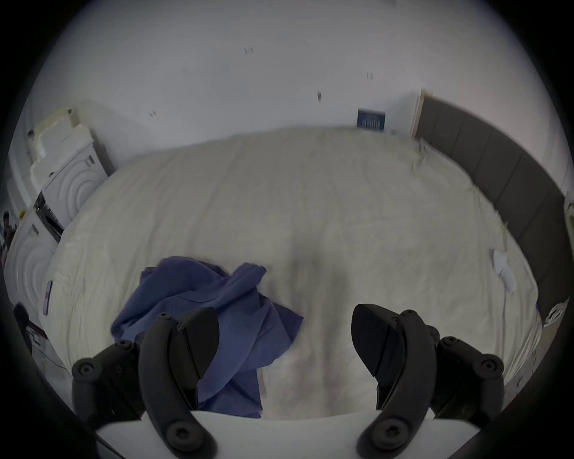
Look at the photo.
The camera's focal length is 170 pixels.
### Could you tell me how far apart point (390, 200) and point (209, 354) really are, in millimeters?
423

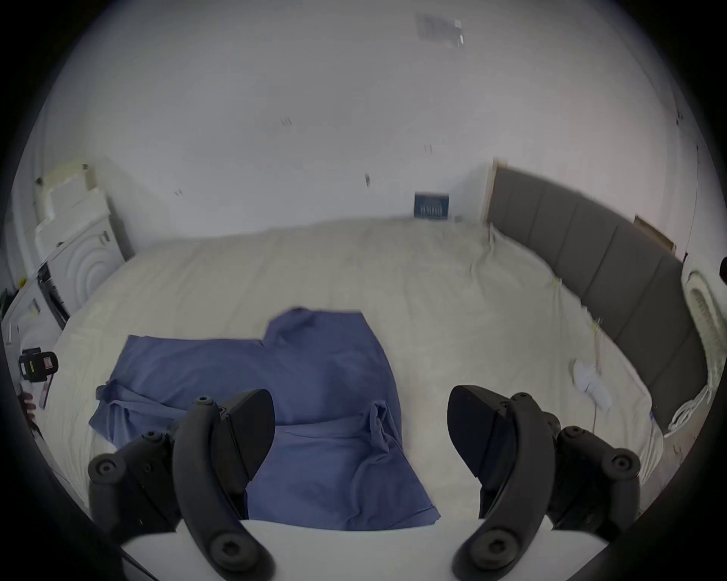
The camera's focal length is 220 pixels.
### Could you tell me how far apart point (456, 238) and point (462, 220) really are, in millimeters?
292

